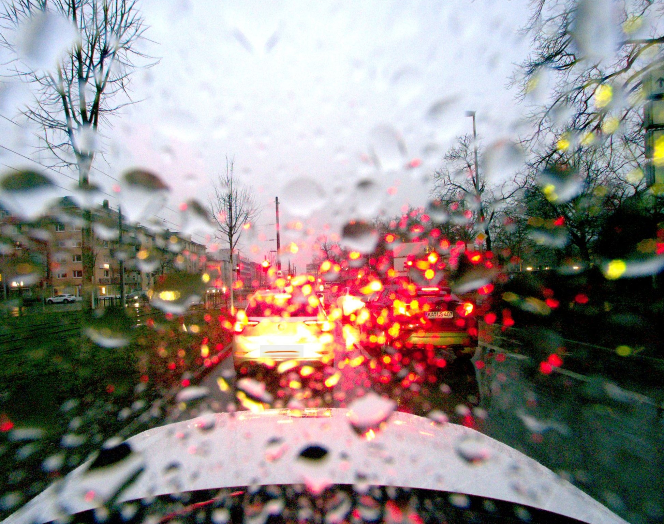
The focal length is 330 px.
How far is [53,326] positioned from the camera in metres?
13.3

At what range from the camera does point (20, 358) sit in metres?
6.58

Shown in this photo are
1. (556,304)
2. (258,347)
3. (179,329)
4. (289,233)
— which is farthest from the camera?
(289,233)

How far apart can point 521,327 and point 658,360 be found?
418 cm

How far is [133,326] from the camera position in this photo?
11722 millimetres

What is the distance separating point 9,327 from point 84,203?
44.9ft

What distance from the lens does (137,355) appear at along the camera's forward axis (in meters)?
6.54

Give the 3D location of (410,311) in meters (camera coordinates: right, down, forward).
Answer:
(1.43, 0.92, 6.29)

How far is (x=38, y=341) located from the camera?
8.74 meters

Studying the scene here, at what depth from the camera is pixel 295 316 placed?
5.23 metres

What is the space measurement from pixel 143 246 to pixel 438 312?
77.9m

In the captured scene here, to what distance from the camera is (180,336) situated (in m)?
8.79

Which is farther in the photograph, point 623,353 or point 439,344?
point 623,353

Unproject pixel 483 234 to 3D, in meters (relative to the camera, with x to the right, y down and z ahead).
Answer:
(6.31, -1.09, 14.77)

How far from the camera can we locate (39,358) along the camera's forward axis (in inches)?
256

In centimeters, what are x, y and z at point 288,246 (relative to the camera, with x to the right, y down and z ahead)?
(-437, -140, 3174)

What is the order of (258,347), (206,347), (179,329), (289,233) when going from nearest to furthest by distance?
(258,347), (206,347), (179,329), (289,233)

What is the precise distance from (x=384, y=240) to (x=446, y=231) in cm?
6572

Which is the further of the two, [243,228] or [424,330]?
[243,228]

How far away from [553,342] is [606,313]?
1293 mm

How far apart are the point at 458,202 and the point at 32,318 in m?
23.5

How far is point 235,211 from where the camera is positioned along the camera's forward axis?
45.0ft

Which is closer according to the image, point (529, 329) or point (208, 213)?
point (529, 329)
